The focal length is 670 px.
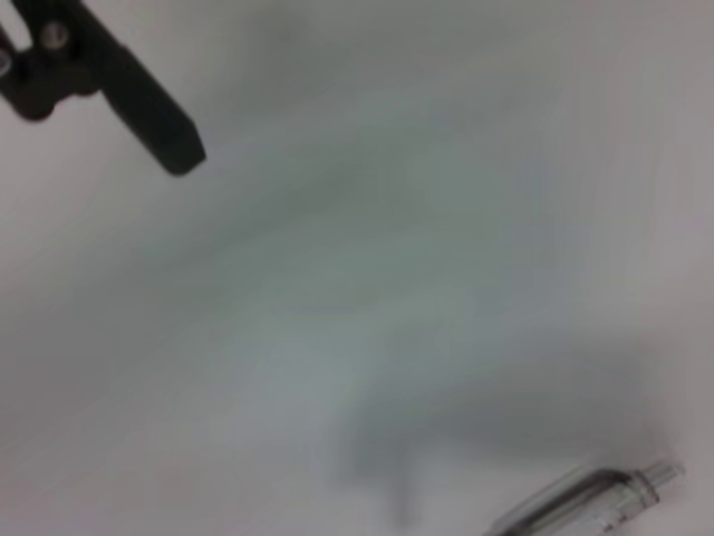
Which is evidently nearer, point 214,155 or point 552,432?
point 552,432

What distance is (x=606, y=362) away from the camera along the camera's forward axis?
0.217 meters

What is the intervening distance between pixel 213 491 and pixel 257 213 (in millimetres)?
95

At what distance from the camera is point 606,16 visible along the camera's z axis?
24.0cm

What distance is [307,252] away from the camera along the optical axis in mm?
236

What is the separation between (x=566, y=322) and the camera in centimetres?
22.0

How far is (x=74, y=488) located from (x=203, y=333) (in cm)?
6.7

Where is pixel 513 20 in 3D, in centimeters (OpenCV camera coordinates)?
(5.3, -8.9, 24.3)

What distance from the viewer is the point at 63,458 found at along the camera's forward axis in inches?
9.16

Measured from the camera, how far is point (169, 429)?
0.754ft

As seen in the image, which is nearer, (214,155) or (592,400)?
(592,400)

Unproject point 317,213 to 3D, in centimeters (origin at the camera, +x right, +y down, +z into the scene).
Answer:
(-1.7, -2.0, 23.8)

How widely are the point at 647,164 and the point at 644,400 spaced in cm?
7.8

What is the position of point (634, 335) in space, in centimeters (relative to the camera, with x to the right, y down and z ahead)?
(8.6, 2.1, 21.7)

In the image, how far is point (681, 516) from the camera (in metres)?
0.205

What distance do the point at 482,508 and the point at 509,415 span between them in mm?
30

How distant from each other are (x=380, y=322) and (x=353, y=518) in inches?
2.47

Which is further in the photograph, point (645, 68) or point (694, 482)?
point (645, 68)

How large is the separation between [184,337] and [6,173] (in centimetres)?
9.7

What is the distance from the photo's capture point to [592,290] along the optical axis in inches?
8.71

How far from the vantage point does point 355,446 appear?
218 mm
